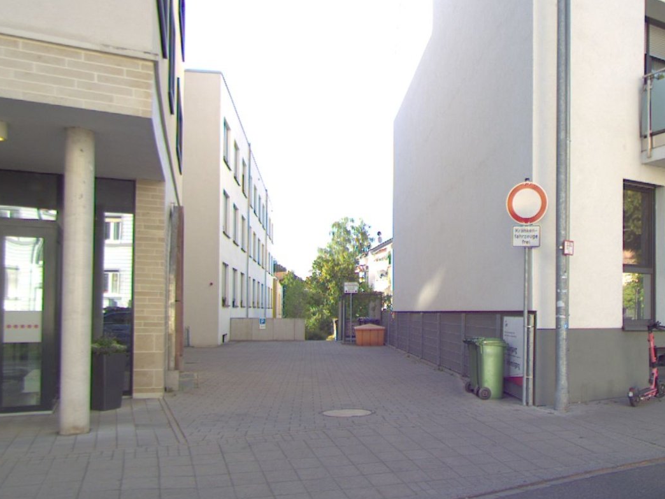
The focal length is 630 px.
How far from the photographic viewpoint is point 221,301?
29334mm

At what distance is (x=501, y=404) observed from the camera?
9.81 meters

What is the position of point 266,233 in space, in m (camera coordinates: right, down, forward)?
(-5.89, -1.31, 58.88)

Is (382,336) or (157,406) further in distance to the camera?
(382,336)

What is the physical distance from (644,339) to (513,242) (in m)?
2.91

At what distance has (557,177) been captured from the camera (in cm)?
875

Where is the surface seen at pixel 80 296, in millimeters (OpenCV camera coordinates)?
(-2790, 520, 7390)

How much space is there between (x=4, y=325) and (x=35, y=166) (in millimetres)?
2025

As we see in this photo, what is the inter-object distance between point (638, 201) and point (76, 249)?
8728 mm

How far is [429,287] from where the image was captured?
1644cm

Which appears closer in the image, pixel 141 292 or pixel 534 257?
pixel 534 257

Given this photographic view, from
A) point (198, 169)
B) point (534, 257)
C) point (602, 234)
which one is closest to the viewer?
point (534, 257)

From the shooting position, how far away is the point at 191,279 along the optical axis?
26243mm

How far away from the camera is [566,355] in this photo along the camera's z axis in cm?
907

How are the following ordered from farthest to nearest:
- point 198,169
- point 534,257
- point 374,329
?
point 374,329, point 198,169, point 534,257

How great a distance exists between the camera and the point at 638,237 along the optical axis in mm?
10404

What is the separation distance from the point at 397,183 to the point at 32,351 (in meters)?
16.0

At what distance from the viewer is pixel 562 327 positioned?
28.4ft

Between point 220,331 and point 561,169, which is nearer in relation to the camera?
point 561,169

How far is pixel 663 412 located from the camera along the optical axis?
8.71 metres

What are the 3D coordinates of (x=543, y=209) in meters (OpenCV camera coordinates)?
(3.09, -0.57, 8.94)

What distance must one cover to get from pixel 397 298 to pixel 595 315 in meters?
13.1

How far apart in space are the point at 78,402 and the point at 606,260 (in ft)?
25.4
